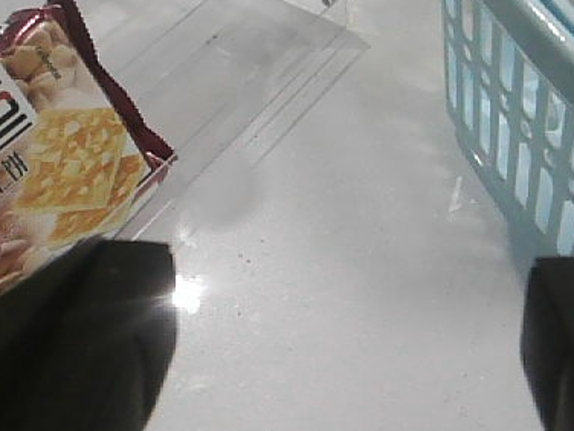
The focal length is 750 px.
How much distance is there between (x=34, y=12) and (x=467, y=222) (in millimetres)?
251

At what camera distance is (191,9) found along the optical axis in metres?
0.55

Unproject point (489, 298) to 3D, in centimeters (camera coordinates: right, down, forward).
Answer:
(10.6, 4.4, 39.2)

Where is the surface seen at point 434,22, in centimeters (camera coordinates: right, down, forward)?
(10.5, -13.8, 51.8)

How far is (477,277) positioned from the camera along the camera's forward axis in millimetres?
400

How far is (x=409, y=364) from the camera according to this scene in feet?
1.24

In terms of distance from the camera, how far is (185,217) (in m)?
0.45

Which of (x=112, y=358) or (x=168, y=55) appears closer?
(x=112, y=358)

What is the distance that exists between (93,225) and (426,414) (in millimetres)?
197

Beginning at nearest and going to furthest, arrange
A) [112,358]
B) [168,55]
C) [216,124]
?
[112,358] < [216,124] < [168,55]

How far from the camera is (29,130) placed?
0.37m

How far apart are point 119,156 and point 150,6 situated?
192 mm

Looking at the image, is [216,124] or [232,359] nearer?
[232,359]

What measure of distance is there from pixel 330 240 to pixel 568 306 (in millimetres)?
331

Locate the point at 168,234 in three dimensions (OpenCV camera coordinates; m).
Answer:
(-0.067, 0.010, 0.439)

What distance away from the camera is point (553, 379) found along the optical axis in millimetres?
95

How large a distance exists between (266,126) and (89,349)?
0.39m

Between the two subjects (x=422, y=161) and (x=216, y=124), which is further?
(x=216, y=124)

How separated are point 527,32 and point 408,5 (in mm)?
288

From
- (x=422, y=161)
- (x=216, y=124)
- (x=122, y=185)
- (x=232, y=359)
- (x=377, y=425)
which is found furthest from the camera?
(x=216, y=124)

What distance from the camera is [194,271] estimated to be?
424mm

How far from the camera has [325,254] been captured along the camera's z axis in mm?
420

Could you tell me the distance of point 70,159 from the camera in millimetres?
391
